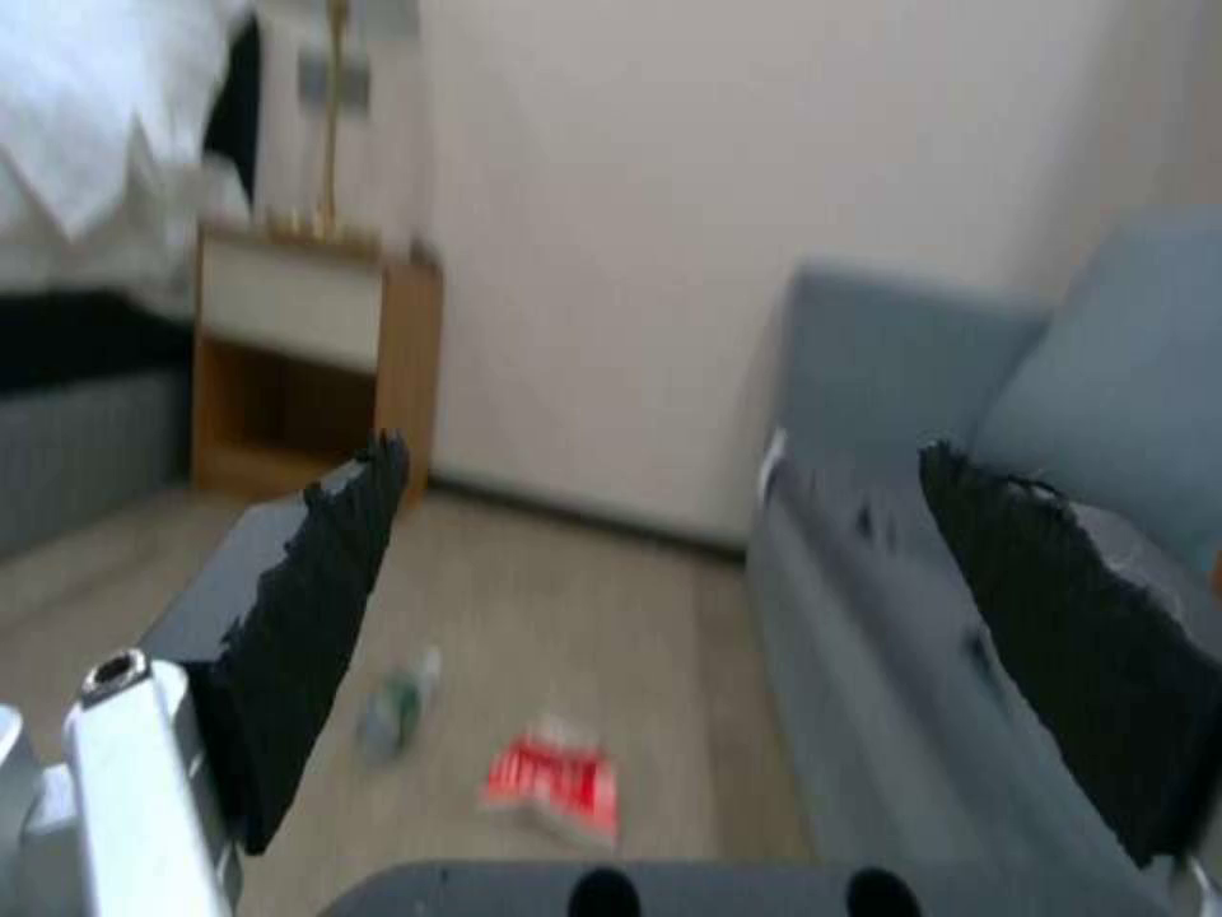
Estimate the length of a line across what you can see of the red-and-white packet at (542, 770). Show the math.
Actual size ≈ 15.4 cm
Opposite edges: (496, 755), (616, 796)
Size in pixels = √((616 − 496)² + (796 − 755)²) = 127 px
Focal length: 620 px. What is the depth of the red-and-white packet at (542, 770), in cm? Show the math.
Depth = focal length × actual size ÷ size in pixels = 620 × 15.4 ÷ 127 = 75.2 cm
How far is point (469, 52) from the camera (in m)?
1.483
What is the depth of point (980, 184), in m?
1.409
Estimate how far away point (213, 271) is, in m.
1.233
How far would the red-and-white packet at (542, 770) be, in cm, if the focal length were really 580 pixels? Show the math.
Depth = focal length × actual size ÷ size in pixels = 580 × 15.4 ÷ 127 = 70.3 cm
